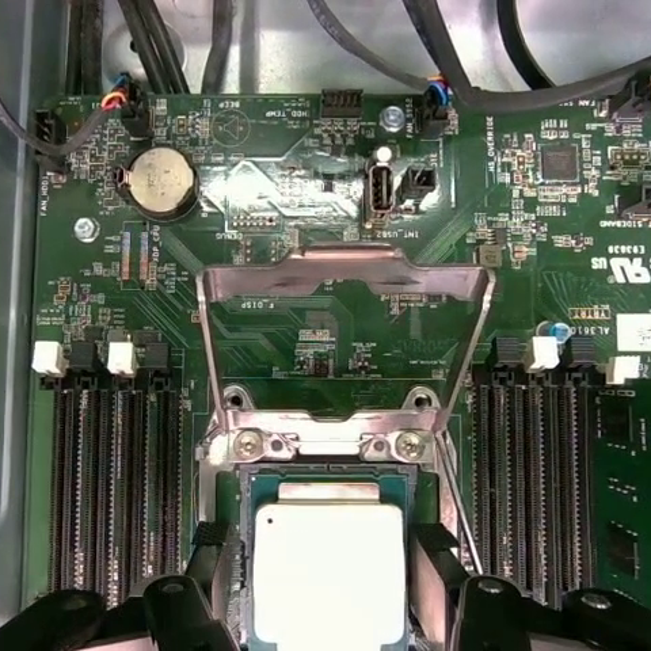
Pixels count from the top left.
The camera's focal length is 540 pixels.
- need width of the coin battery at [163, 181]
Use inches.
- 0.9 inches.
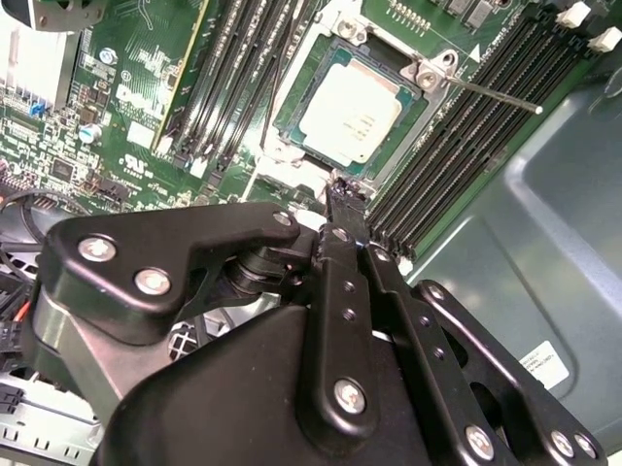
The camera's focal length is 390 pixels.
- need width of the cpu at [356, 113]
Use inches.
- 1.7 inches.
